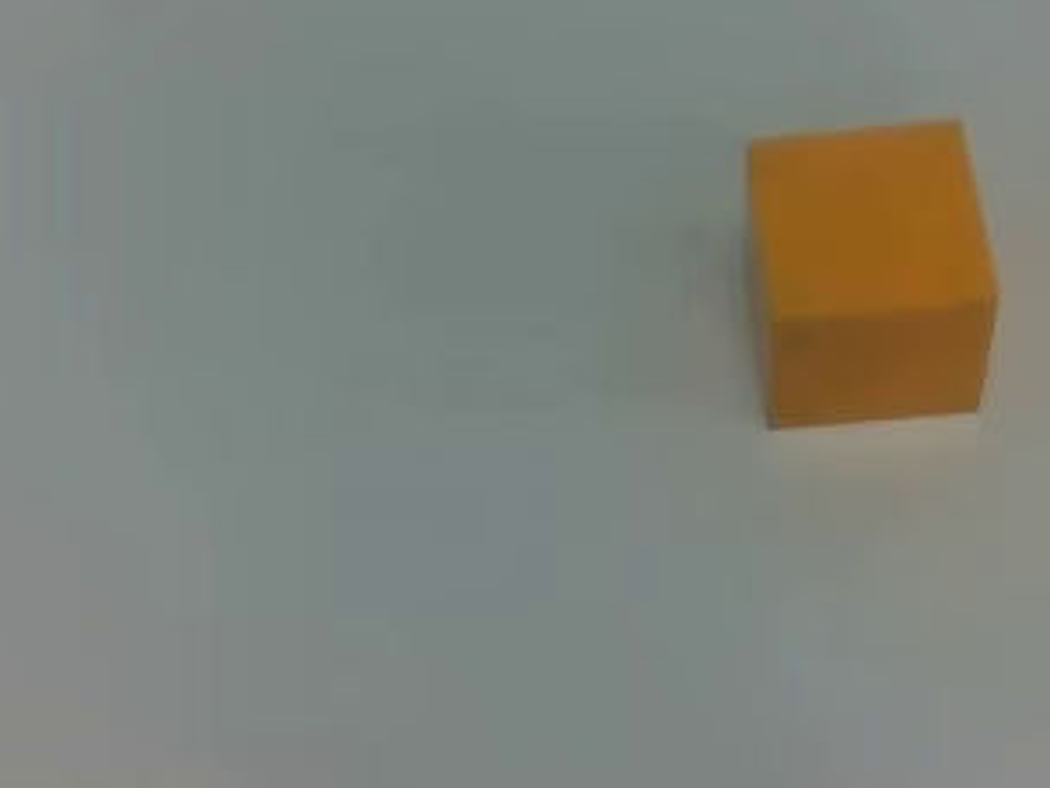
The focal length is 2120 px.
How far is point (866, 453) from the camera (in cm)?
38.3
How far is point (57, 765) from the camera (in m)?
0.36
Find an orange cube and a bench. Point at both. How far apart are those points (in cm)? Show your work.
Orange cube: pixel (869, 271), depth ≈ 36.2 cm
Bench: pixel (141, 127), depth ≈ 43.8 cm
Difference in the image plane ≈ 14.2 cm
Depth difference = 43.8 - 36.2 = 7.6 cm
Distance = √(difference in the image plane² + depth difference²) = √(14.2² + 7.6²) = 16.1 cm
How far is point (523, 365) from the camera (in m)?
0.40
